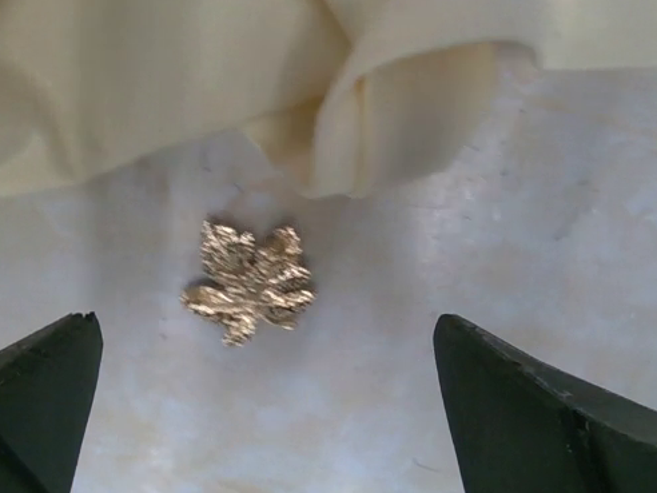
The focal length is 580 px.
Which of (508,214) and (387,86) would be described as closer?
(387,86)

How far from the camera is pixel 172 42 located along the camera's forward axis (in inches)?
5.50

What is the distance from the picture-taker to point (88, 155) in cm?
15.8

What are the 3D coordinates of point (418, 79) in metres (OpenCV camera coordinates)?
(0.018, -0.035, 0.122)

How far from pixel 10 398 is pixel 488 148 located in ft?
0.449

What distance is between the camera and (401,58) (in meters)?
0.110

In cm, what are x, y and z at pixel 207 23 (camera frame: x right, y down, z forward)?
(-2.9, -5.4, 13.7)

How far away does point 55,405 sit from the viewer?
0.114 m

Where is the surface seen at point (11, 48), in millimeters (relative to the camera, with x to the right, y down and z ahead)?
(-83, -52, 144)

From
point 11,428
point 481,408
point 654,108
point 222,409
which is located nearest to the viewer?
point 11,428

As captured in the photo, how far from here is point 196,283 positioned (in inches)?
6.97

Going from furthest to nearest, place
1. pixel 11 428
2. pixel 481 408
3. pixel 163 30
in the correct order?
1. pixel 163 30
2. pixel 481 408
3. pixel 11 428

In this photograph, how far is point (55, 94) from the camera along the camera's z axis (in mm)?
150

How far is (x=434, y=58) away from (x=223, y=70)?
0.052 m

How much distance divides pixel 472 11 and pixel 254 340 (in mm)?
116

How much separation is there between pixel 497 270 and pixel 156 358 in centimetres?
11.1

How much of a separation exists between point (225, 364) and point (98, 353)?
5.2 centimetres

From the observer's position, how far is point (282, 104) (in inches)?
5.68

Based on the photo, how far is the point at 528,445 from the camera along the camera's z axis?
0.096 metres

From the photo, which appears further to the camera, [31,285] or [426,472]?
[426,472]

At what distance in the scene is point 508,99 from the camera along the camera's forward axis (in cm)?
16.6

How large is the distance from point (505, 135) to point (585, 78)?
0.085 feet

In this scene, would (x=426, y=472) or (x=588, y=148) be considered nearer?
(x=588, y=148)
